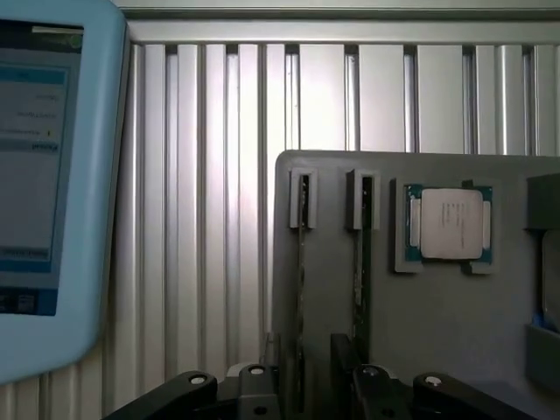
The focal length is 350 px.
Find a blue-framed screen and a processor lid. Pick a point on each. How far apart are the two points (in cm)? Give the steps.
Blue-framed screen: at (35, 157), depth ≈ 19.4 cm
Processor lid: at (449, 224), depth ≈ 20.5 cm
Offset in the image plane ≈ 24.4 cm
Depth offset = 20.5 − 19.4 = 1.1 cm
Total distance = √(offset in the image plane² + depth offset²) = √(24.4² + 1.1²) = 24.4 cm
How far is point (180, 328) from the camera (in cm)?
22.4
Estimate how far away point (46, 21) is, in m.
0.194
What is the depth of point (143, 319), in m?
0.225
